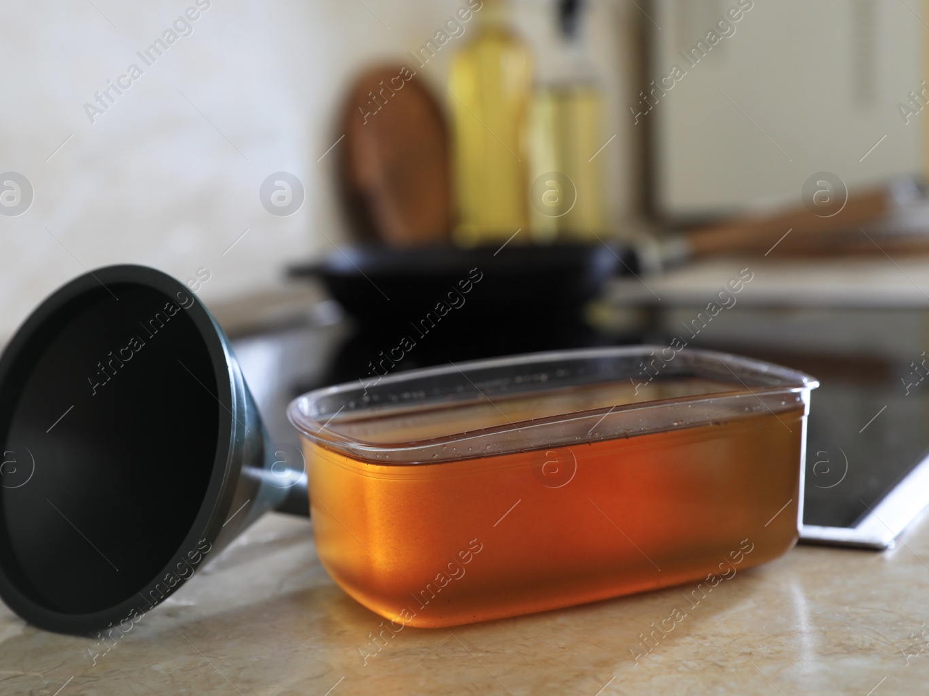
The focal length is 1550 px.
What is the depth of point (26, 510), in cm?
53.5
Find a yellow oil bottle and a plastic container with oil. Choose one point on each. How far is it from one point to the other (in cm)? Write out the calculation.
Yellow oil bottle: pixel (568, 135), depth ≈ 138.3 cm
Plastic container with oil: pixel (553, 481), depth ≈ 49.7 cm
Gap across the image ≈ 23.9 cm
Depth gap = 138.3 - 49.7 = 88.6 cm
Total distance = sqrt(gap across the image^2 + depth gap^2) = sqrt(23.9^2 + 88.6^2) = 91.8 cm
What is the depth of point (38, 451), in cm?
54.4
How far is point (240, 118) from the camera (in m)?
1.097
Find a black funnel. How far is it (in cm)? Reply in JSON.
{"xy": [114, 453], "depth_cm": 54.5}
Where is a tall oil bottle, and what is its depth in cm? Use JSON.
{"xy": [490, 126], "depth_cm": 126.2}
